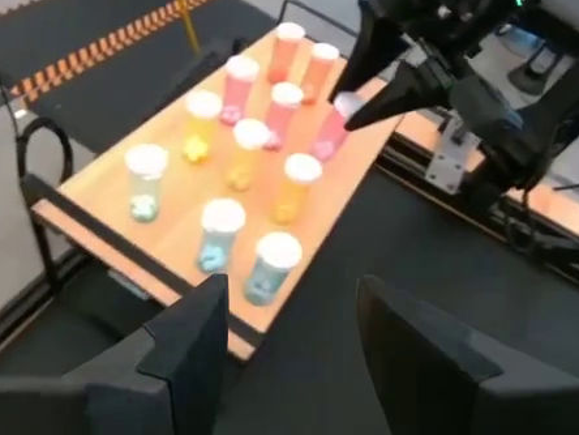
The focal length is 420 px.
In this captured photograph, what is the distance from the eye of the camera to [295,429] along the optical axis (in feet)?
1.33

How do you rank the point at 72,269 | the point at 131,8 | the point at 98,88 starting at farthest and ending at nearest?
1. the point at 131,8
2. the point at 98,88
3. the point at 72,269

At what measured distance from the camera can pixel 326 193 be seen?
399 millimetres

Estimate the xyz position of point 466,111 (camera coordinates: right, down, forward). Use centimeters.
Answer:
(10.8, -6.5, 27.0)

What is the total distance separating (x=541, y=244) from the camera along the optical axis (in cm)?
64.4

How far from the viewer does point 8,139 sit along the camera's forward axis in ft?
4.85

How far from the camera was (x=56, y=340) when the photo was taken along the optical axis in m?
0.39

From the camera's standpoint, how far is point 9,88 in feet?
5.29

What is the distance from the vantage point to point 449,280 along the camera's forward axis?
1.894ft

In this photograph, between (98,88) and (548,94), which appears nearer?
(548,94)

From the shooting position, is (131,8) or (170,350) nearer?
(170,350)

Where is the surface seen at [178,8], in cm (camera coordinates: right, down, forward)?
(-61.8, -115.1, 229.2)

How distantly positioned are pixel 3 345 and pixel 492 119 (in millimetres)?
439

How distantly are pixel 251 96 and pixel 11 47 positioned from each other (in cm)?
186.0

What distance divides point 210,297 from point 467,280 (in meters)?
0.56

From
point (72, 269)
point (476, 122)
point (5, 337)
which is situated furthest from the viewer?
point (72, 269)

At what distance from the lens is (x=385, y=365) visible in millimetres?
89

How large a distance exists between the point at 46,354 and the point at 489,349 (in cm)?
41.8

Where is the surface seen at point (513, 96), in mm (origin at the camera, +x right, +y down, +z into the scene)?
(1395, -760, 2779)

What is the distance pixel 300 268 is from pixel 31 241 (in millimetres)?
1260

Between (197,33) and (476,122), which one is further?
(197,33)

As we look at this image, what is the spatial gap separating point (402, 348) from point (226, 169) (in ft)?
1.04

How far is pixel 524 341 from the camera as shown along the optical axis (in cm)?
55.3
